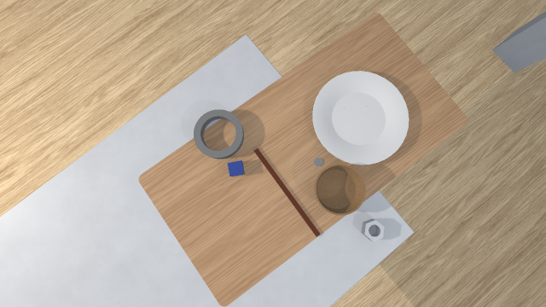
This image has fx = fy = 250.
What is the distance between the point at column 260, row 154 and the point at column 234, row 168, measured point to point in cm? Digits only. 6.5
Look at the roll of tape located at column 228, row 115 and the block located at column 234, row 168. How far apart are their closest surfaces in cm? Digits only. 1.4
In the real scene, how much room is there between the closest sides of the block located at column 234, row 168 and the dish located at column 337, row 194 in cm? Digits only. 15.0
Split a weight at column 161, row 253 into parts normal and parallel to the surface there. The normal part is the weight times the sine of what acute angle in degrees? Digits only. 90
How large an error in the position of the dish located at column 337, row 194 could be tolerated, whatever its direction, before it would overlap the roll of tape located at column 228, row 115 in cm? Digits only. 17.6
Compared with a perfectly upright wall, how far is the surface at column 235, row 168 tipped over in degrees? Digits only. 90
